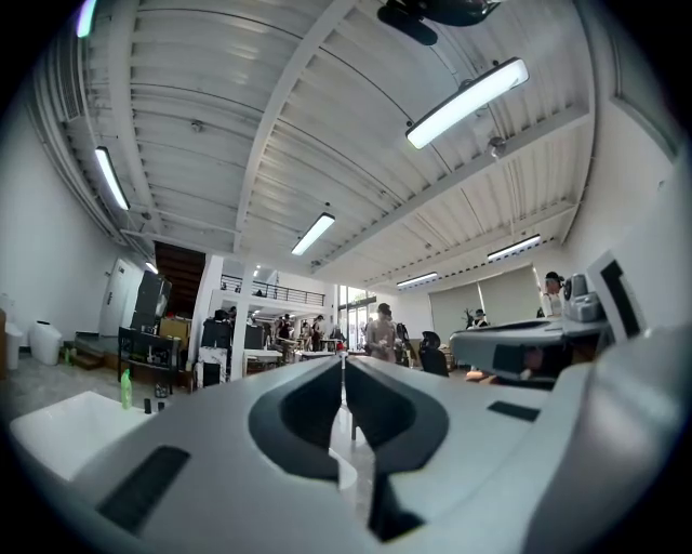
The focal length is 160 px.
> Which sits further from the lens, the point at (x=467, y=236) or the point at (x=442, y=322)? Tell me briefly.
The point at (x=442, y=322), I'd say.
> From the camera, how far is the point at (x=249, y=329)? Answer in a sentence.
The camera is 9.9 feet from the point at (x=249, y=329).
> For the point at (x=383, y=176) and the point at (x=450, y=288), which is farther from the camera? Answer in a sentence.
The point at (x=450, y=288) is deeper.
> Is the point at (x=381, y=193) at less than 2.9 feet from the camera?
Nope.
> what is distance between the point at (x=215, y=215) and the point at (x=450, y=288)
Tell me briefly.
19.4 feet or so.
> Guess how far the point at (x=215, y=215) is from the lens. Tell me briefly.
Depth: 7.0 feet.
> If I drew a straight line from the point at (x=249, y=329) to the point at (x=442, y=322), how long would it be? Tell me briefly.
17.1 feet or so.
